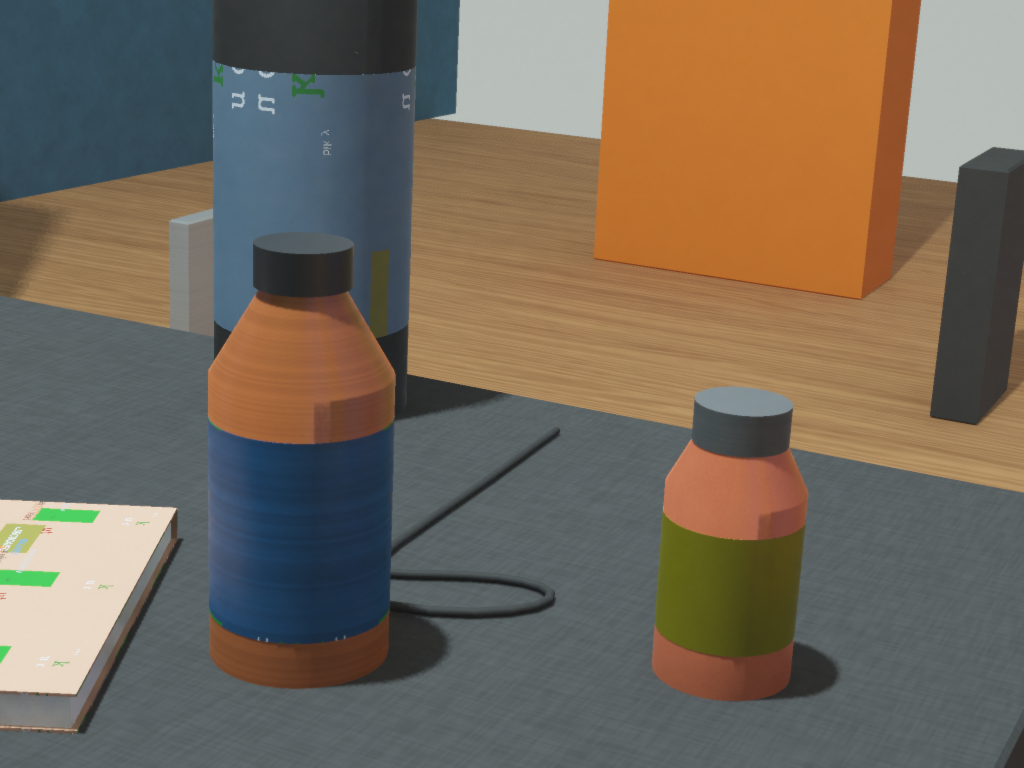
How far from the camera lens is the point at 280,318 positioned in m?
0.523

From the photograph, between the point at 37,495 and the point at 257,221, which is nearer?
the point at 37,495

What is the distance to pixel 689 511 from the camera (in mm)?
537

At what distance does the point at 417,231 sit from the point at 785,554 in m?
3.590

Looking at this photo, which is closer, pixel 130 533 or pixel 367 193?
pixel 130 533

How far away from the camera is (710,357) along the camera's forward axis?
318.5 cm

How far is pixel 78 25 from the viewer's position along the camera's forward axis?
4.315 metres

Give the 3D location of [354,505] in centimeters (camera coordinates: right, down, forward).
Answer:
(-4.7, 3.6, 53.3)

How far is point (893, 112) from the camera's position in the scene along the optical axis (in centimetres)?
362.2

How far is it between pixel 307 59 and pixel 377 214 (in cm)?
7.3

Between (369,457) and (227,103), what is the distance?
27.1 cm

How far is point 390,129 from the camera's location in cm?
75.6

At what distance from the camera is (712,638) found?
54.3 centimetres

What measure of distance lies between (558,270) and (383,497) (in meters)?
3.253

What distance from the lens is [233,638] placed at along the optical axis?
1.788ft

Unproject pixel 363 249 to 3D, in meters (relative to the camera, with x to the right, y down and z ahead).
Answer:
(-0.064, -0.058, 0.762)

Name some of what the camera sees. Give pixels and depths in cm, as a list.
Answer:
- bottle [300,475]: 52.3 cm

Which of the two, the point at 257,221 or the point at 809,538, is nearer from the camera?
the point at 809,538
